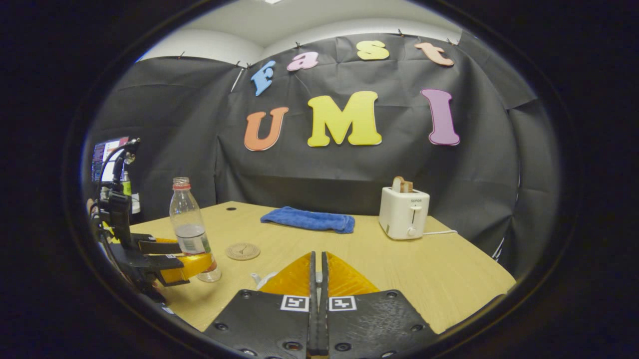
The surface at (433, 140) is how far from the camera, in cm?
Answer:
Looks like 50.8 centimeters.
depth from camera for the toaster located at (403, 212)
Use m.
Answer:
Around 0.417 meters.
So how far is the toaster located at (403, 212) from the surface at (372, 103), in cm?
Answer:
About 54.5 centimeters apart.
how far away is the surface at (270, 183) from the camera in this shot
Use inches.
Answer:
About 32.2 inches.
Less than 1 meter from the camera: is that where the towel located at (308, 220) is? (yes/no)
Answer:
yes
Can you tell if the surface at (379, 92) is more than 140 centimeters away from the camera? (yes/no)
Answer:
no
